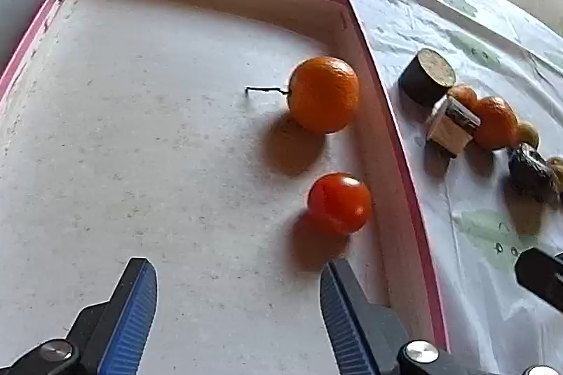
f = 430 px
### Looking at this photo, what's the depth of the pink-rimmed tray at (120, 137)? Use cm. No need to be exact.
19 centimetres.

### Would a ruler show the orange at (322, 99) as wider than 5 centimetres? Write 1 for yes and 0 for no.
0

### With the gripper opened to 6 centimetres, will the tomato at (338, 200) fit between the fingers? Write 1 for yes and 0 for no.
1

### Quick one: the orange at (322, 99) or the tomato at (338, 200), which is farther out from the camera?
The orange.

